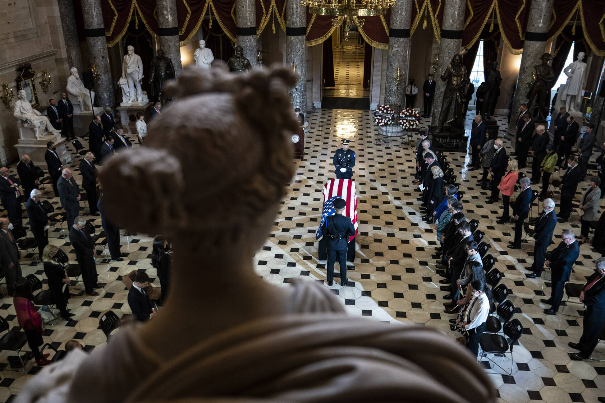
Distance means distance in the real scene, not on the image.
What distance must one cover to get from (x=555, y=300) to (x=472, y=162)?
6875 millimetres

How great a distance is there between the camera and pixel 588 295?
6929 millimetres

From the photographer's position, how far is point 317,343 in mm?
1052

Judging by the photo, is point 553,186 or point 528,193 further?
point 553,186

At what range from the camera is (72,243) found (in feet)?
26.8

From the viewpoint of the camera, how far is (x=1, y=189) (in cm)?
982

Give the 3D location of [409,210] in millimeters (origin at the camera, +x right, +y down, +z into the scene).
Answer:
(2475, 208, 11824)

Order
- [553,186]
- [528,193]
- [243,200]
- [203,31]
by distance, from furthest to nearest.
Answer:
1. [203,31]
2. [553,186]
3. [528,193]
4. [243,200]

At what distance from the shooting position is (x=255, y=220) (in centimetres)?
116

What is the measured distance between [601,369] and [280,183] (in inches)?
300

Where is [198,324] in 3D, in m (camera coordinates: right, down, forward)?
(-0.24, 0.29, 1.18)

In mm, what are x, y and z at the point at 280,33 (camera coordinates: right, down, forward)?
(-853, -6613, 20148)

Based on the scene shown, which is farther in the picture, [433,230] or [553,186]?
[553,186]

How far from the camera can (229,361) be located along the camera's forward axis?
1.02m

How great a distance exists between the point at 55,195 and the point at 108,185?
12676mm

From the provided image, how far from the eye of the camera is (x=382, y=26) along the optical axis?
1768cm

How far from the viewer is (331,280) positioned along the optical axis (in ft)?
28.6

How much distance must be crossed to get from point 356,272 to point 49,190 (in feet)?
26.9

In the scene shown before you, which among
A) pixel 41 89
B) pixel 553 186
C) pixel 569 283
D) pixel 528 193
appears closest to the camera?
pixel 569 283

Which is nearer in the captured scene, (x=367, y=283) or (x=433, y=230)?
(x=367, y=283)

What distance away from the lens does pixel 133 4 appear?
18.2 metres

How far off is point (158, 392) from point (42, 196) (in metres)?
12.8

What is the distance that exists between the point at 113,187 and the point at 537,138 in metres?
13.6
